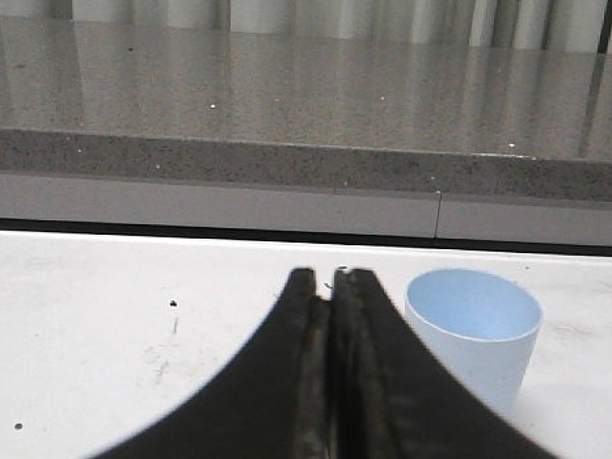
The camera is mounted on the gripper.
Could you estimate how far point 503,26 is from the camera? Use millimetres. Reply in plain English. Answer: Looks like 1135 millimetres.
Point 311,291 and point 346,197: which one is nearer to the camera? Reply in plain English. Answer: Point 311,291.
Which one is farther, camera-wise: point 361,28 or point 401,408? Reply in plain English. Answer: It would be point 361,28.
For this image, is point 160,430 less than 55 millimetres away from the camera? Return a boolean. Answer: false
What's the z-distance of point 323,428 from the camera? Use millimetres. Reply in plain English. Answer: 78 millimetres from the camera.
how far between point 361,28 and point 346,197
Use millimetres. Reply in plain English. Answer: Looks like 600 millimetres.
